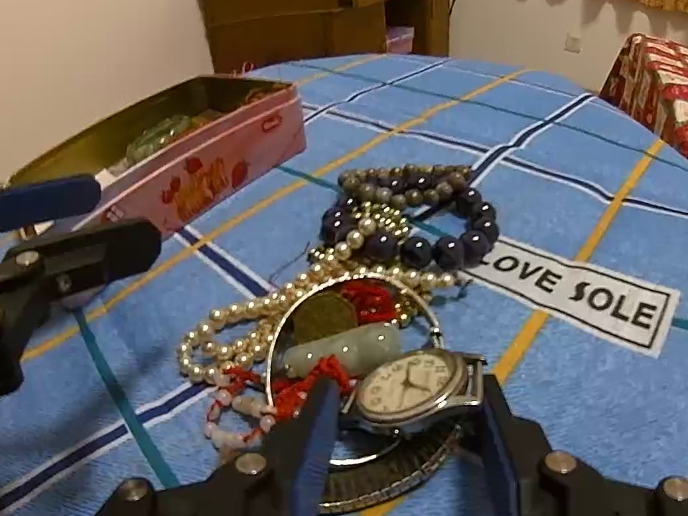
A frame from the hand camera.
The vertical direction in the picture that takes the white label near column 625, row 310 to the wristwatch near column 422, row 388 is down.
To reach the white label, the wristwatch would have to move horizontally in the image, toward the right.
